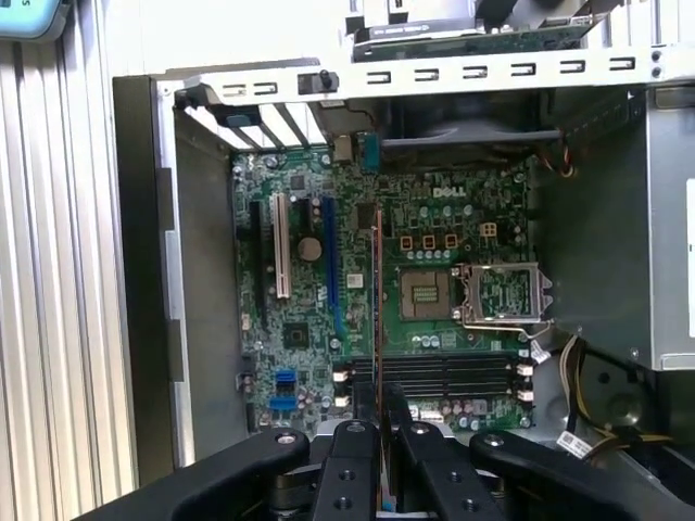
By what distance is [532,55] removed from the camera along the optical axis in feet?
0.64

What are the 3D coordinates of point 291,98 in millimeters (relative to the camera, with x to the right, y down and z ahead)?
(-27, -79, 202)

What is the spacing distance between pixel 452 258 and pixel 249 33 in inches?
10.26

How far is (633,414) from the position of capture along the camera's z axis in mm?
362

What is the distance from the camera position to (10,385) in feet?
1.29

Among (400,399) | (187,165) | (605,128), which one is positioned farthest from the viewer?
(187,165)

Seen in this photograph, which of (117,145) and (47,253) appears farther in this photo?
(47,253)

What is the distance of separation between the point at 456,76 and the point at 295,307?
0.23m

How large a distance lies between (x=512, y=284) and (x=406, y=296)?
8.7 cm

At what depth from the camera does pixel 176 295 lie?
21.5cm

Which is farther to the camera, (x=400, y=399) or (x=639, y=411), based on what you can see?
(x=639, y=411)

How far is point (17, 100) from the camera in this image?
385mm

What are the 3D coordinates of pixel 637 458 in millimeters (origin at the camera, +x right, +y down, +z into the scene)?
(205, 137, 299)

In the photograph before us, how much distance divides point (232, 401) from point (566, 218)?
0.943 feet

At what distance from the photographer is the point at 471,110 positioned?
0.693ft

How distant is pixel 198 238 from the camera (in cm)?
29.8

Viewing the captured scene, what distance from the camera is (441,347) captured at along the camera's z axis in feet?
1.18
